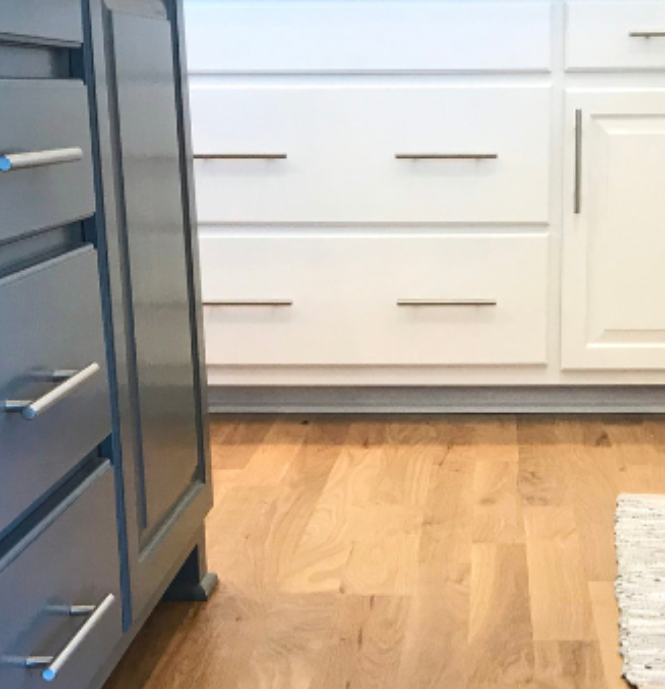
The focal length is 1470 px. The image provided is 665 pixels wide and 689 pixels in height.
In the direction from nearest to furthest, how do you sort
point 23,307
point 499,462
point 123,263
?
point 23,307
point 123,263
point 499,462

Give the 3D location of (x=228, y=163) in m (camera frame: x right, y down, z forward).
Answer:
(-0.21, -0.37, 3.05)

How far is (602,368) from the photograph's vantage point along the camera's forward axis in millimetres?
3076

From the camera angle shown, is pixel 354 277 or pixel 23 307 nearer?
pixel 23 307

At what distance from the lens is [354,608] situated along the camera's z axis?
2.04 m

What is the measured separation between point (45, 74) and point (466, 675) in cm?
88

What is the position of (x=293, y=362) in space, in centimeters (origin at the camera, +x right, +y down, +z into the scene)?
(-8, 4, 311)

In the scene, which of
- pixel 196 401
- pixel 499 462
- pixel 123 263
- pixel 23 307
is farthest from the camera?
pixel 499 462

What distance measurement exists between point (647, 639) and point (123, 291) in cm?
80

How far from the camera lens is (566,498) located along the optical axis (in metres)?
2.54

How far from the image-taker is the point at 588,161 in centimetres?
300

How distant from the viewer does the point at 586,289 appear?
119 inches

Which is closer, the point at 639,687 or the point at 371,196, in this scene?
the point at 639,687

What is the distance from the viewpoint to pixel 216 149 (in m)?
3.05

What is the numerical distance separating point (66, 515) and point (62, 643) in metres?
0.12

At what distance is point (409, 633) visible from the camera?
1942 millimetres

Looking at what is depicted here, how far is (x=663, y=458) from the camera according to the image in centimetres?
280

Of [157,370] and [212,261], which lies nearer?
[157,370]

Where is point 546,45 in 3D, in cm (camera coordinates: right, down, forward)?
(42, -59, 297)

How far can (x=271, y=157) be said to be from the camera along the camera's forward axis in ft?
9.93

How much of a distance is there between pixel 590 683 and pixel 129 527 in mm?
590

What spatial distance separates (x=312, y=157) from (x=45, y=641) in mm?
1843

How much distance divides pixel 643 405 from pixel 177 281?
1530 mm
